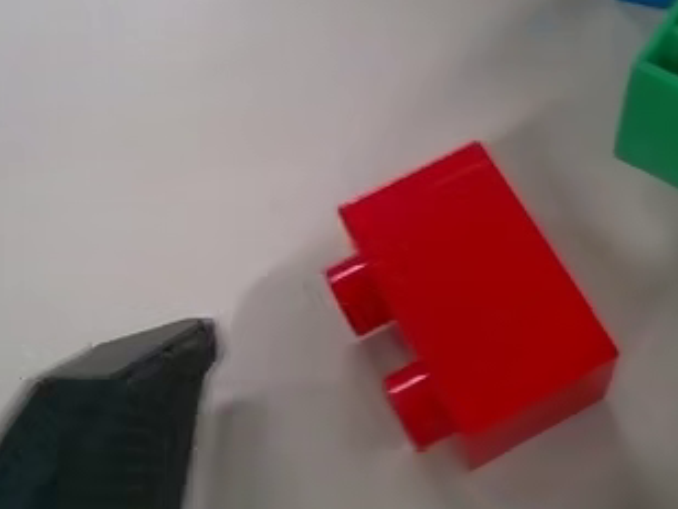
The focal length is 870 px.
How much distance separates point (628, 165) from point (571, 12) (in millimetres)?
30

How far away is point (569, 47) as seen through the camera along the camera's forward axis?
0.431ft

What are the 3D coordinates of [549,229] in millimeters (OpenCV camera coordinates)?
(29, -4, 117)

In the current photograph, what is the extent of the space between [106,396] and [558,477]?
54 mm

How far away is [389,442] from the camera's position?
10.7 centimetres

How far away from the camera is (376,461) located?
0.347 ft

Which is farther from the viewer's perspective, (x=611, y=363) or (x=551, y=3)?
(x=551, y=3)

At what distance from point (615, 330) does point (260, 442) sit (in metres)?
0.047

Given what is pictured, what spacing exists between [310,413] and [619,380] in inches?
1.54

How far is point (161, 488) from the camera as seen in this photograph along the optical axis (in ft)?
0.291

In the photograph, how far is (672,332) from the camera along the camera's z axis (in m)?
0.107

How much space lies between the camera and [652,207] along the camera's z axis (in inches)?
4.55

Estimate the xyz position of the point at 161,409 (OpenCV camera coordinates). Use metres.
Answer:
(-0.017, 0.015, 0.089)

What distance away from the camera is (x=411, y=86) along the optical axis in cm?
13.2

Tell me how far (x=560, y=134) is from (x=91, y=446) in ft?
0.261

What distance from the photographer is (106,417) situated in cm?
7.6

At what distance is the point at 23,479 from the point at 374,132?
75 mm

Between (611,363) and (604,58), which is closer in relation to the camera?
(611,363)

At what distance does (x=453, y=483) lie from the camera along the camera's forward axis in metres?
0.103

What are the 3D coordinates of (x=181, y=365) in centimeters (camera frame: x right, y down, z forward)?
(-1.7, 1.2, 9.7)
